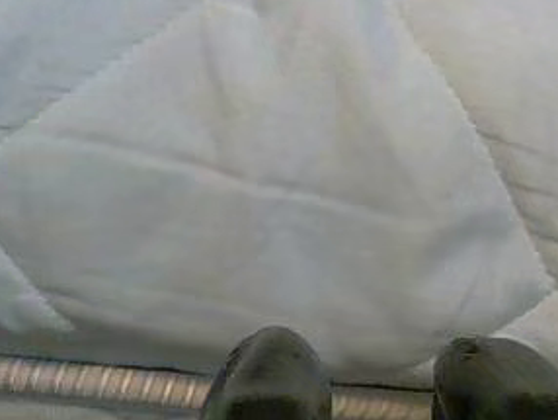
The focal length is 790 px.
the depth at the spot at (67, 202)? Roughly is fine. 20 centimetres
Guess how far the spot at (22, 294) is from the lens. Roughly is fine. 21 centimetres
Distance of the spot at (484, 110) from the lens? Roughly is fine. 20 centimetres
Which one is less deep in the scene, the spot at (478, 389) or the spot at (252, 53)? the spot at (478, 389)
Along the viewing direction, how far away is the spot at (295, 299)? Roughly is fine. 21 centimetres
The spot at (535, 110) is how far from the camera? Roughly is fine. 20 centimetres
